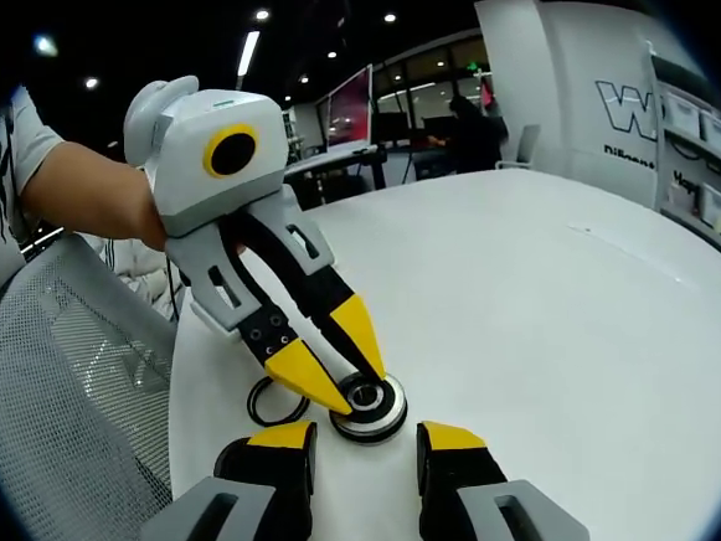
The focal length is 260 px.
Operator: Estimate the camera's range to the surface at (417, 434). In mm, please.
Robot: 102 mm from the camera.
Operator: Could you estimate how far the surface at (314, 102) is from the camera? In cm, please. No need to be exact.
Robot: The camera is 446 cm from the surface at (314, 102).
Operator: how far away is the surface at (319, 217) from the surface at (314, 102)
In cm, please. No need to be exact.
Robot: Looks like 522 cm.
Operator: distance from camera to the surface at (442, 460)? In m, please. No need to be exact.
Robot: The surface at (442, 460) sits about 0.06 m away.
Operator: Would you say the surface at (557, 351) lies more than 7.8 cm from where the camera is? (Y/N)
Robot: Y
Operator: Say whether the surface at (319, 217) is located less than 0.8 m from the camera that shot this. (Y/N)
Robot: Y
